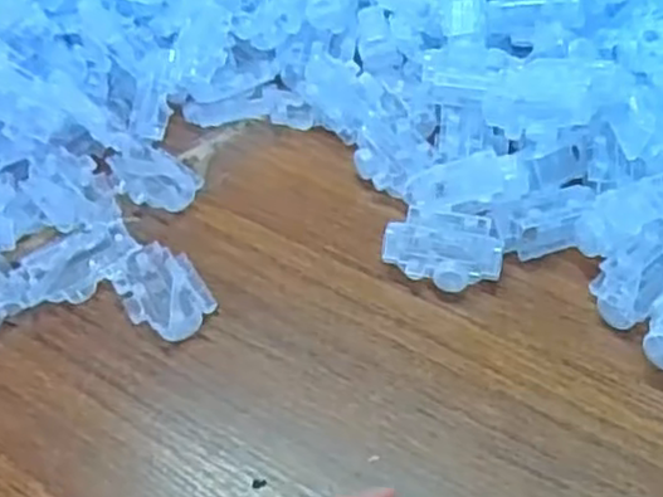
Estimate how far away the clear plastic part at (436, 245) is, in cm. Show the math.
Edges: (382, 241), (503, 261)
Physical size ≈ 7.2 cm
Apparent size = √((503 - 382)² + (261 - 241)²) = 123 px
Focal length ≈ 850 px
Depth = focal length × physical size / apparent size = 850 × 7.2 / 123 = 49.8 cm
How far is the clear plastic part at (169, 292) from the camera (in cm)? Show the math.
Edges: (133, 250), (193, 335)
Physical size ≈ 5.9 cm
Apparent size = √((193 - 133)² + (335 - 250)²) = 104 px
Depth = focal length × physical size / apparent size = 850 × 5.9 / 104 = 48.2 cm
